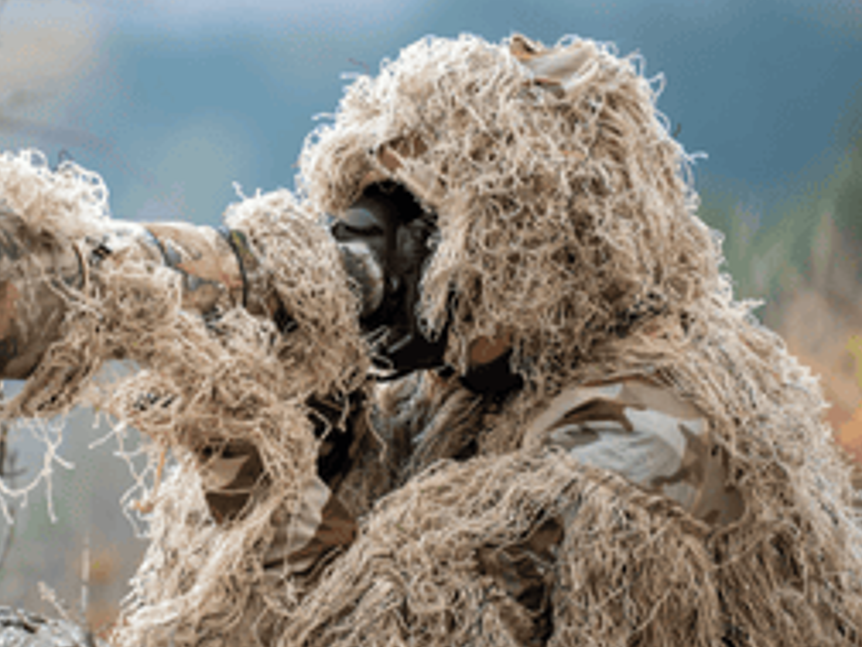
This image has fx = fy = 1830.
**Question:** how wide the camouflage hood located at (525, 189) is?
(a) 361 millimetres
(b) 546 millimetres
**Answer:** a

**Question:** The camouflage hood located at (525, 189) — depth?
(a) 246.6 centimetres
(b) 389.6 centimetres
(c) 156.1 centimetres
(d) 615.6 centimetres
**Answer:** c

